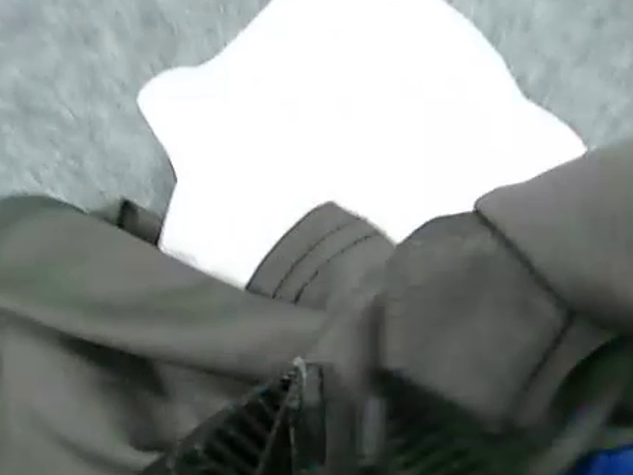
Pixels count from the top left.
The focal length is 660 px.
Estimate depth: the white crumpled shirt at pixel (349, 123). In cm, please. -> Around 26.3 centimeters.
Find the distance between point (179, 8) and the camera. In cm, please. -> Around 27.3 centimeters.
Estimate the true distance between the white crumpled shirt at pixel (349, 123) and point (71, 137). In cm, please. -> Around 10.5 centimeters.
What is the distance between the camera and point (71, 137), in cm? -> Around 25.7 centimeters.
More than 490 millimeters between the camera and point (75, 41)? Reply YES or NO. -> NO.
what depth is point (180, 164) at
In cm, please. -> Around 25.0 centimeters.
